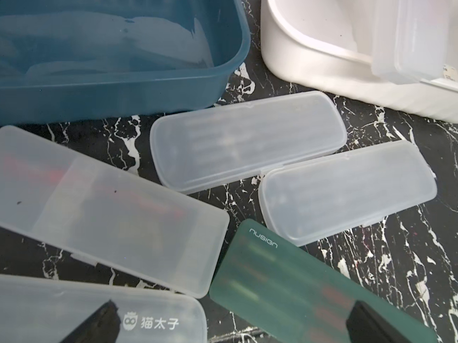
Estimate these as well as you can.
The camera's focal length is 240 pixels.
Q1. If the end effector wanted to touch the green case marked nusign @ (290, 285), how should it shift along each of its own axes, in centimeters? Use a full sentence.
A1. In the end effector's own frame, reaching the green case marked nusign @ (290, 285) takes a move of 4.5 centimeters to the right, 7.5 centimeters down and 7.7 centimeters forward.

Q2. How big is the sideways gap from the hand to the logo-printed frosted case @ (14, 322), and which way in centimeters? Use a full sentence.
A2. The left/right gap between the gripper fingers and the logo-printed frosted case @ (14, 322) measures 15.5 centimeters to the left.

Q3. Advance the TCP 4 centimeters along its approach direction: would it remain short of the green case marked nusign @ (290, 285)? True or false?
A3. true

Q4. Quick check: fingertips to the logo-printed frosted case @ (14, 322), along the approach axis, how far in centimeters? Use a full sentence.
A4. Along the gripper's pointing direction, the logo-printed frosted case @ (14, 322) lies ahead of the fingertips by 4.3 centimeters.

